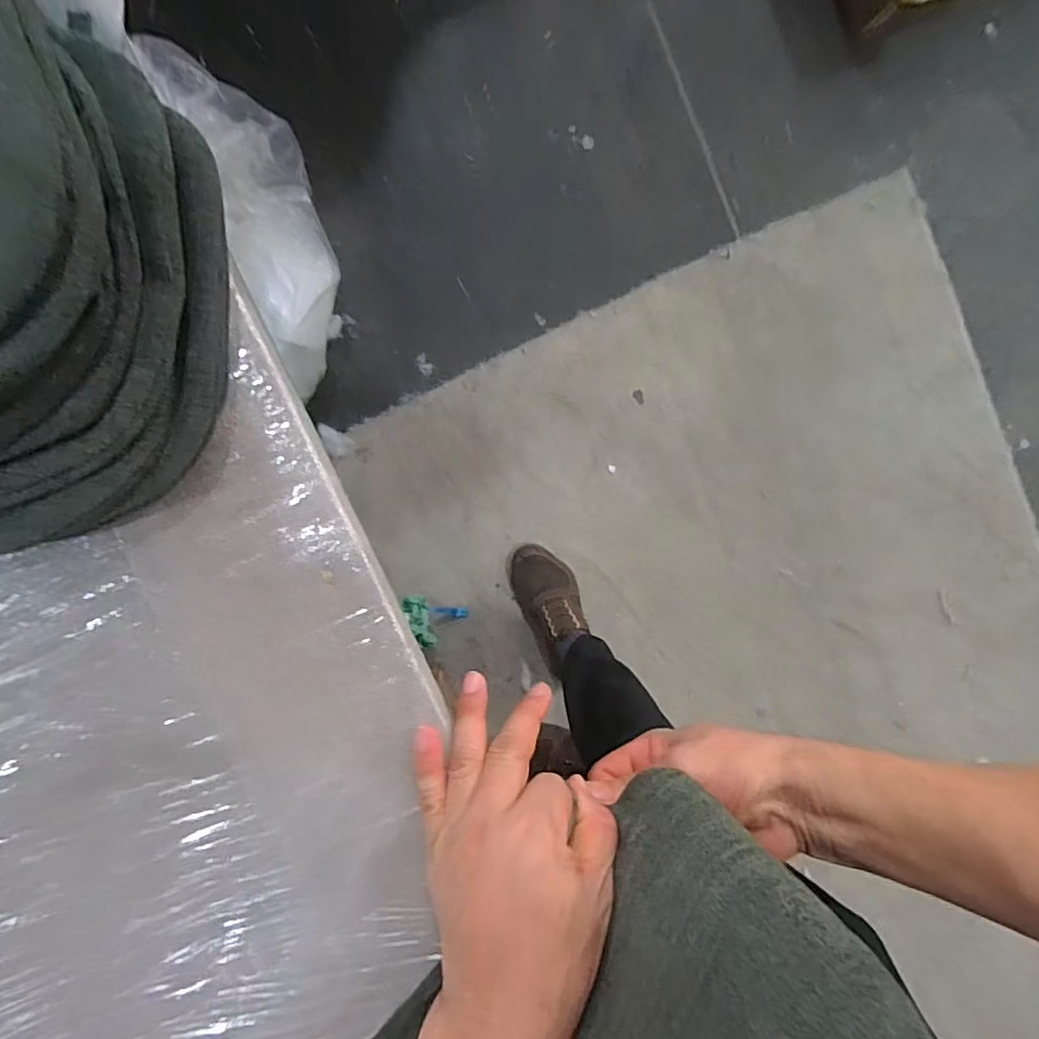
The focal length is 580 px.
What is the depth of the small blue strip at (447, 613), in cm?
109.8
